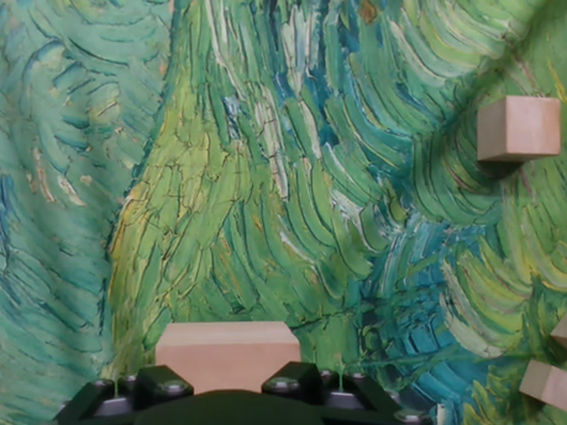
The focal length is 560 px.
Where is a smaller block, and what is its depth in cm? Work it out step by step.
Pixel: (550, 384)
Edge pixels: (545, 401), (558, 368)
Apparent size = √((558 − 545)² + (401 − 368)²) = 35 px
True size ≈ 2.0 cm
Depth = focal length × true size ÷ apparent size = 560 × 2.0 ÷ 35 = 32.0 cm
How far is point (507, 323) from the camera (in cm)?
32.3
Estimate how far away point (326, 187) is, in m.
0.316
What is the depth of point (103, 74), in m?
0.303
